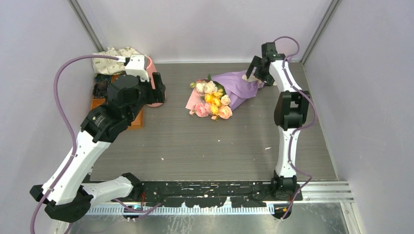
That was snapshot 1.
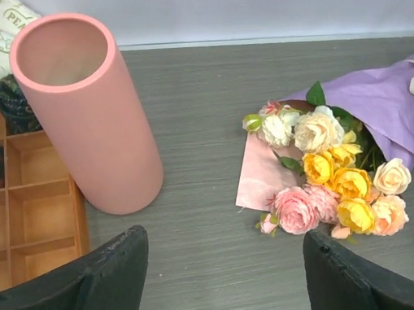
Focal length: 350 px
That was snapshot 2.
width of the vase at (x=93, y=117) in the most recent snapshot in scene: 0.10 metres
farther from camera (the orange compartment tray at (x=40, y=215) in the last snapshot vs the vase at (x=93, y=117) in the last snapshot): the orange compartment tray
